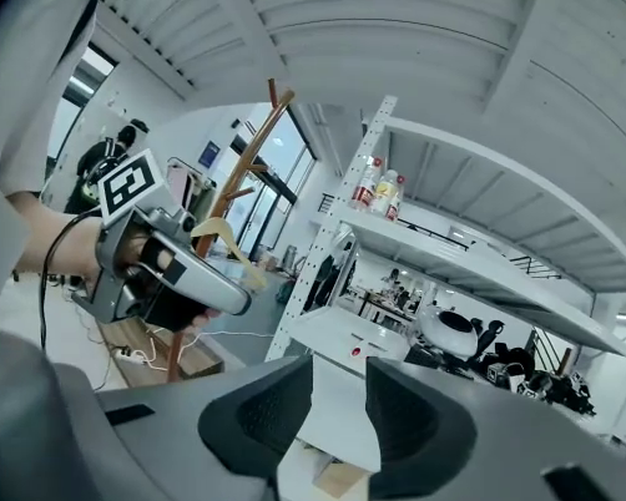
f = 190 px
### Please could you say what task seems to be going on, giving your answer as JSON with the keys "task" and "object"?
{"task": "handling a hanger near a coat stand with a hand-held gripper", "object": "hanger"}

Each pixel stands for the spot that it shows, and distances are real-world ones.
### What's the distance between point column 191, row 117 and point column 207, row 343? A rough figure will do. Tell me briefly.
I'd say 329 centimetres.

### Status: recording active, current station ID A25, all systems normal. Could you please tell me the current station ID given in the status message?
The current station ID is A25.

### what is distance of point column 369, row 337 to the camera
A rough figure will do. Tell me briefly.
Depth: 72 centimetres.

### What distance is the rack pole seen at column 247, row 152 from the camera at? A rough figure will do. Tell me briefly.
Estimated at 51 centimetres.

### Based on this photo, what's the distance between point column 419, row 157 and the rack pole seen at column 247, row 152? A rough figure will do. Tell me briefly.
Approximately 71 centimetres.

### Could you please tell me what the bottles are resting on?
The bottles are on a shelf of the white metal rack.

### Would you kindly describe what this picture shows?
It shows a tilted, wide-angle view of a bright indoor workspace, with gripper jaws at the bottom, a hand holding a device with a black-and-white marker, a wooden coat stand, a white metal rack and various equipment in the background.

